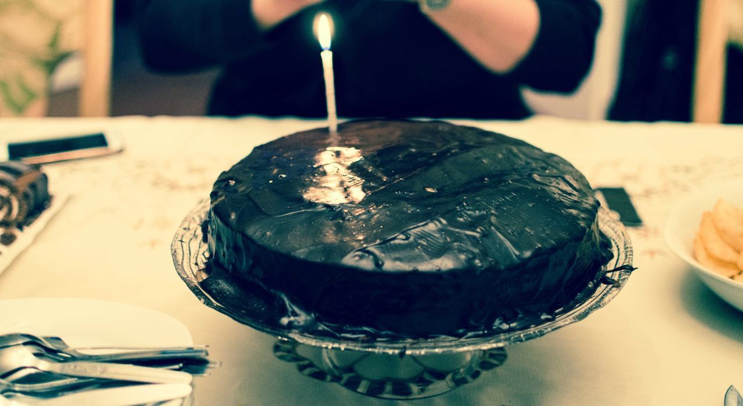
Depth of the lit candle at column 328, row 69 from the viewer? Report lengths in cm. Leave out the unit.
56.6

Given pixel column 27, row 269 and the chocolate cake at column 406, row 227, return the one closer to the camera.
chocolate cake at column 406, row 227

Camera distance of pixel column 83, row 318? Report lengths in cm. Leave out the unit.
46.2

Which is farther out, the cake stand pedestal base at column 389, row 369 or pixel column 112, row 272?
pixel column 112, row 272

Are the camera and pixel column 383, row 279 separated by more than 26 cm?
Yes

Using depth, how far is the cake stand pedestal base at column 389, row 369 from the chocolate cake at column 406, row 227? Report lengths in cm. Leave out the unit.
9.9

